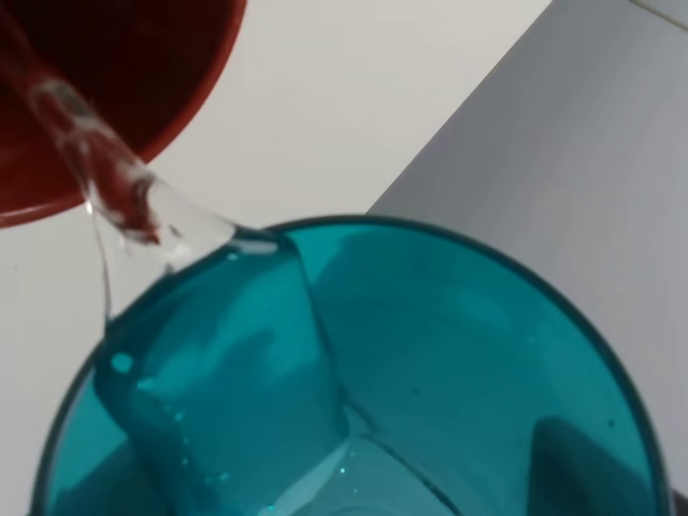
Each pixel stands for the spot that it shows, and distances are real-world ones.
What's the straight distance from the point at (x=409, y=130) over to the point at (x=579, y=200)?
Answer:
18.5 cm or so.
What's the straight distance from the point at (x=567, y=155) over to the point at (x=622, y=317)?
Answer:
12.7 cm or so.
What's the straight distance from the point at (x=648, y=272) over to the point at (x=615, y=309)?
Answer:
3.7 cm or so.
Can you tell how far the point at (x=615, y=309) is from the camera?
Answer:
Its depth is about 48.0 cm.
